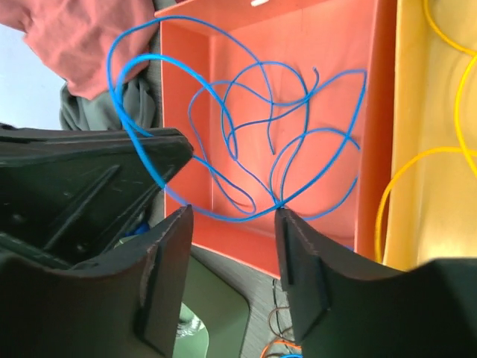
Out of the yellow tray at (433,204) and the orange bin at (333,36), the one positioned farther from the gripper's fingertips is the orange bin.
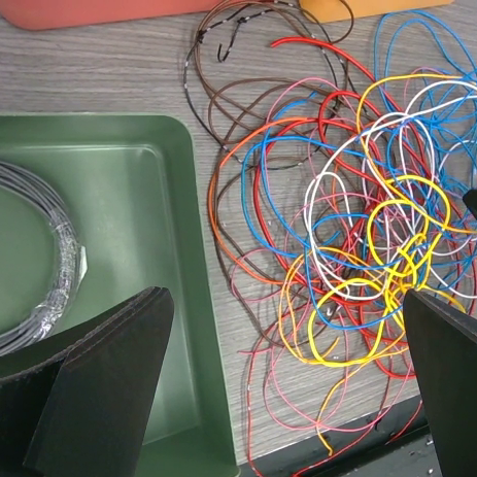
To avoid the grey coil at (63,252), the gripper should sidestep right.
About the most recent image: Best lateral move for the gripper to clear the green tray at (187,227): right.
